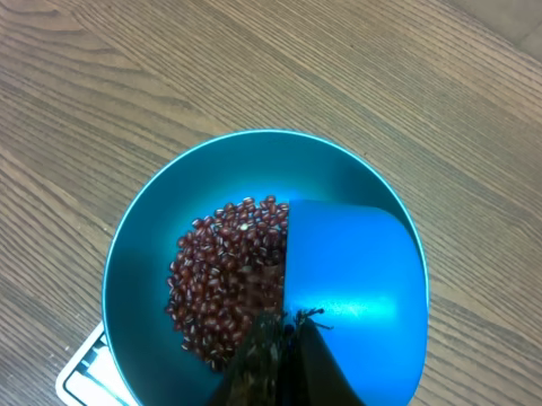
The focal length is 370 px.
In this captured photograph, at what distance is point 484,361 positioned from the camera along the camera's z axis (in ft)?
0.928

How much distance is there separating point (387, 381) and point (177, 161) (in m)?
0.146

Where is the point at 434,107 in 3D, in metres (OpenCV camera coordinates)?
(0.152, -0.089, 0.331)

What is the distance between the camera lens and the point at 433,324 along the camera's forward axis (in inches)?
11.28

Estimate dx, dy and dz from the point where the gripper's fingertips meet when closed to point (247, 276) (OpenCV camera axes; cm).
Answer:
(-2.0, 1.2, 13.7)

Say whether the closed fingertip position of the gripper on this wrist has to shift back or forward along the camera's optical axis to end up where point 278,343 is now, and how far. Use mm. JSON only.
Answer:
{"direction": "back", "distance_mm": 19}

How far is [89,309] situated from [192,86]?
19.5 cm

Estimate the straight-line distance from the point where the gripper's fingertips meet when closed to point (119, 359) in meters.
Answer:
0.119

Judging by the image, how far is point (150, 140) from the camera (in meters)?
0.306

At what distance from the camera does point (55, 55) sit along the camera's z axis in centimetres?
31.7

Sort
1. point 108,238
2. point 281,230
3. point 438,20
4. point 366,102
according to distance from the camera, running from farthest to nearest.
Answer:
point 438,20 > point 366,102 > point 108,238 > point 281,230

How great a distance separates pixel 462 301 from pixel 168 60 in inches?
12.72

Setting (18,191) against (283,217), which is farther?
(18,191)

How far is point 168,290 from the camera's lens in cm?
23.3

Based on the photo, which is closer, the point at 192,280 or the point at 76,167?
the point at 192,280

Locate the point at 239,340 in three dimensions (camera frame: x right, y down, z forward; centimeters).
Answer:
(-1.8, 8.2, 22.2)

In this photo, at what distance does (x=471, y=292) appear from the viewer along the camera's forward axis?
29.5 cm

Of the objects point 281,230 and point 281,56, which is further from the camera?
point 281,56

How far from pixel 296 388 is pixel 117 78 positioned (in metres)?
0.314

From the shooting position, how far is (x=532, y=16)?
0.326 metres

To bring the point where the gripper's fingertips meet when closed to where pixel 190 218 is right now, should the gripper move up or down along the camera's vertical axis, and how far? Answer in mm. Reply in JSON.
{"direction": "up", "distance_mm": 24}

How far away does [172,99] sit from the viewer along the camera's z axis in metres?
0.315

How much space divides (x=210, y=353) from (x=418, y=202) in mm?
207

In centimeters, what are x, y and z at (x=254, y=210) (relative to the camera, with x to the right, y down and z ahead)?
(-1.1, 0.5, 25.0)

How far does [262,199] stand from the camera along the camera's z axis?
0.838ft

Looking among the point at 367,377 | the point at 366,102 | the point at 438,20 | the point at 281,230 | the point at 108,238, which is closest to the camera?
the point at 367,377

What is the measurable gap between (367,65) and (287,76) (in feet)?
0.253
